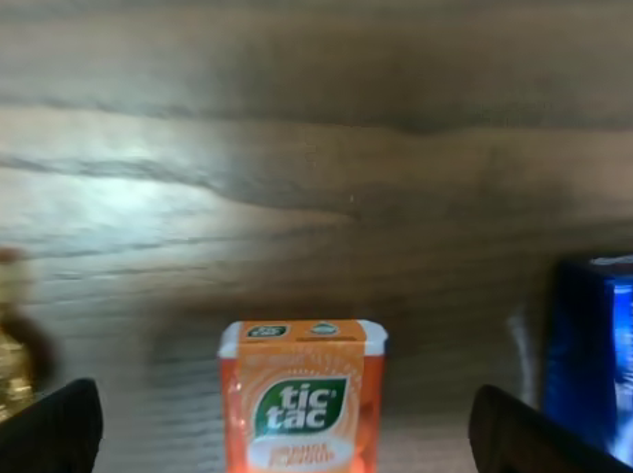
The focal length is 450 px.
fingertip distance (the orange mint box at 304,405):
0.6 centimeters
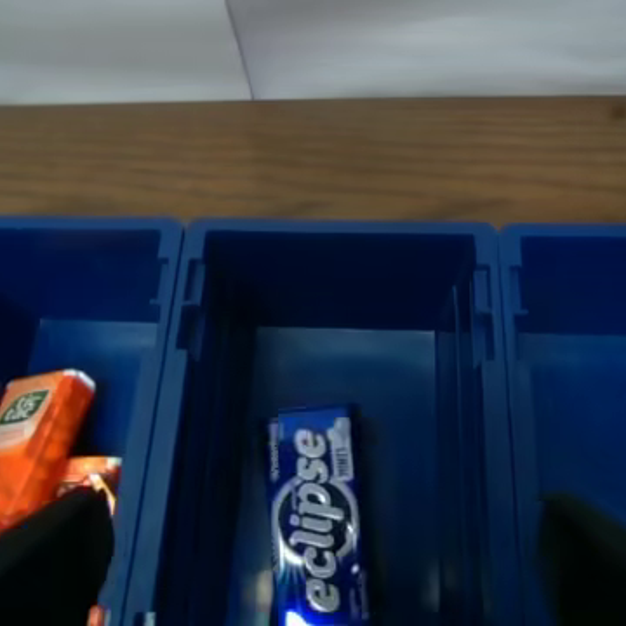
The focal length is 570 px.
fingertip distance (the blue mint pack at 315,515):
10.0 centimeters
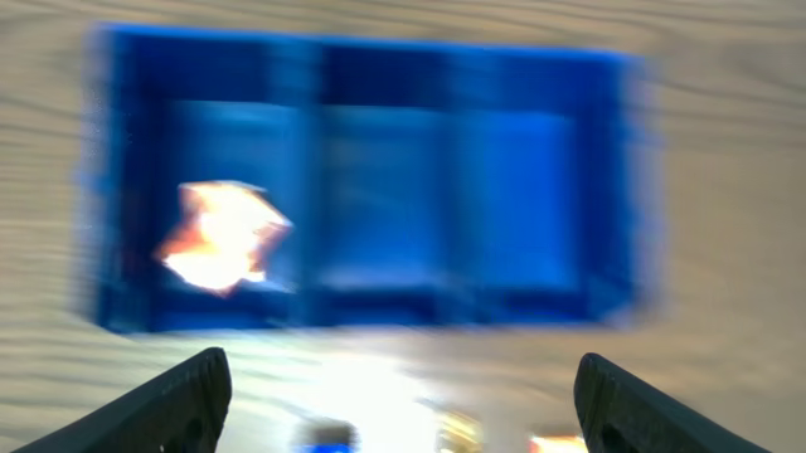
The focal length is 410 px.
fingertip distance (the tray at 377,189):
20.8 centimeters
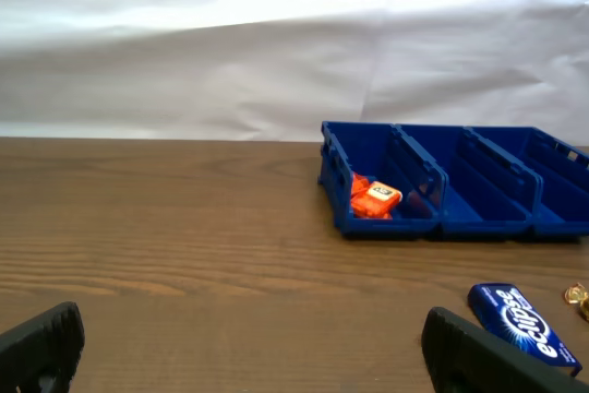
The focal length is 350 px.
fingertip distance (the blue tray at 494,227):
38.6 centimeters
